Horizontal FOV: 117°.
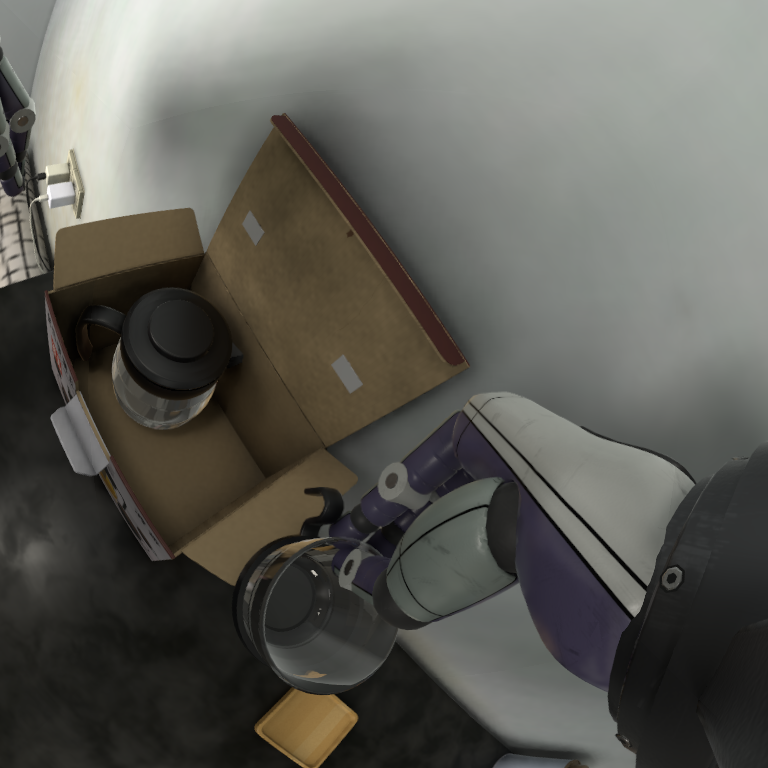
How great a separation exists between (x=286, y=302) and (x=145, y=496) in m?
0.22

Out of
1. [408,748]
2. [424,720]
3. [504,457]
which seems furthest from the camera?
[424,720]

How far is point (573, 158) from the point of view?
143 millimetres

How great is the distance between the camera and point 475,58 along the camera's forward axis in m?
0.14

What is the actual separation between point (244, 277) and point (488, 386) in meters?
0.20

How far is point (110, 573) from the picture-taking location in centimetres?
23.2

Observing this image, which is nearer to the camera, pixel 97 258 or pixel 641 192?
pixel 641 192

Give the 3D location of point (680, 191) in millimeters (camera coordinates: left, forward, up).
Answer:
(-138, 120, 90)

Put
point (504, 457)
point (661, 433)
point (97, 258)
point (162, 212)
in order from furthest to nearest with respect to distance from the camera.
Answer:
point (162, 212) → point (97, 258) → point (661, 433) → point (504, 457)

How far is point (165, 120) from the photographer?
11.39 inches

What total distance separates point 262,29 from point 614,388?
36.0 centimetres

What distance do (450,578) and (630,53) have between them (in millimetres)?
229

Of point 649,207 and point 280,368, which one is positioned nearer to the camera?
point 649,207

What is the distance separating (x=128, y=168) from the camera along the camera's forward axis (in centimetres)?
36.0

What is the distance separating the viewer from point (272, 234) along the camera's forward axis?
0.804 ft

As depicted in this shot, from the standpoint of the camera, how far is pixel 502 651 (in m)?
0.30

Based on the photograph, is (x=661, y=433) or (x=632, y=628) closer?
(x=632, y=628)

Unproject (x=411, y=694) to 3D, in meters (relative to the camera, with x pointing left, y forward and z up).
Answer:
(-0.034, 0.354, -0.384)

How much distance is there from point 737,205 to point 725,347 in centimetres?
7.0

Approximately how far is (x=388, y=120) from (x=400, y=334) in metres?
0.13

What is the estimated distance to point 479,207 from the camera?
0.589 ft

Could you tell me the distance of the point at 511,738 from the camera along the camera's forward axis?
0.38 m

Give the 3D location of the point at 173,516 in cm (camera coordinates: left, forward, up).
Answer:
(19.3, 29.3, -12.1)
